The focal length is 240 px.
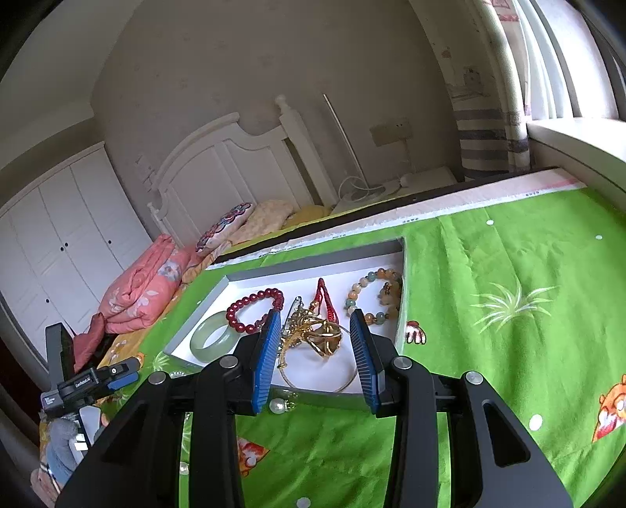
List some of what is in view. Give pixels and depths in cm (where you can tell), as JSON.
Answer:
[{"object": "dark red bead bracelet", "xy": [254, 309]}, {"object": "multicoloured bead bracelet", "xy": [372, 293]}, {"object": "shallow white tray", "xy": [313, 262], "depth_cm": 30.0}, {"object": "white strip", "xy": [470, 203], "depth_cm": 28.6}, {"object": "red cord", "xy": [323, 297]}, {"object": "jade bangle", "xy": [213, 342]}]

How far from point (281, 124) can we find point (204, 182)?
2.162ft

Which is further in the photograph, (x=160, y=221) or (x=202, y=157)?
(x=160, y=221)

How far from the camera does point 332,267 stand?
29.1 cm

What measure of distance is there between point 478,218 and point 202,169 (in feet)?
4.71

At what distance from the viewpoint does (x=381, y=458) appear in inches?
4.04

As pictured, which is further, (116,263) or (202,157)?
(116,263)

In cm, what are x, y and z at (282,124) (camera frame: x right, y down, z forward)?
(-14.9, -60.1, 95.7)

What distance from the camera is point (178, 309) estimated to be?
0.42 meters

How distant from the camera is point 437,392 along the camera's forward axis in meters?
0.07

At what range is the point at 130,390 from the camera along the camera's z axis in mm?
260

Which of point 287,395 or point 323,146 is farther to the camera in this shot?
point 323,146

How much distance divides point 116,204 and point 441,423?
8.626ft

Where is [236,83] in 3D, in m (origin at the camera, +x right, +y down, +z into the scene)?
(-0.392, -0.871, 0.917)

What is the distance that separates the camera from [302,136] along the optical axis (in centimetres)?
97.3

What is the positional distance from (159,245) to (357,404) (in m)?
1.40

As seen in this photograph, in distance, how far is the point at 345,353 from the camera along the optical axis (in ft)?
0.62

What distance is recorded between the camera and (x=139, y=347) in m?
0.35
